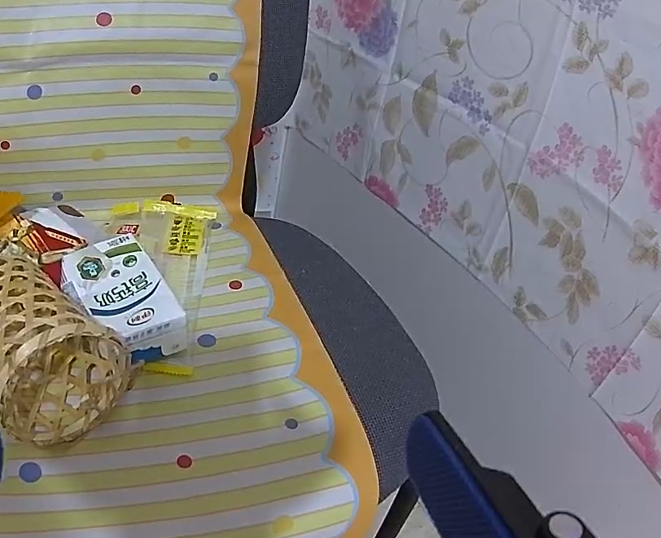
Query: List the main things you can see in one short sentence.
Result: There is a woven basket, a milk carton, some plastic packaging, a patterned cloth, a dark chair and floral wallpaper.
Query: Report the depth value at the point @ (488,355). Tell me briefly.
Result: Somewhere near 64.0 centimetres.
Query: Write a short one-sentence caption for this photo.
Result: A woven basket and a white carton rest on a bright striped cloth draped over a chair.
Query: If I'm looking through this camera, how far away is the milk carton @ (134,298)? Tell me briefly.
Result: 35.0 centimetres, roughly.
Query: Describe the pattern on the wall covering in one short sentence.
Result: It has pink and purple flowers with tan leaves and curling stems on a pale background.
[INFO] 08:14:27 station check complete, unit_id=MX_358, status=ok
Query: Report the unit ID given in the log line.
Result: MX_358
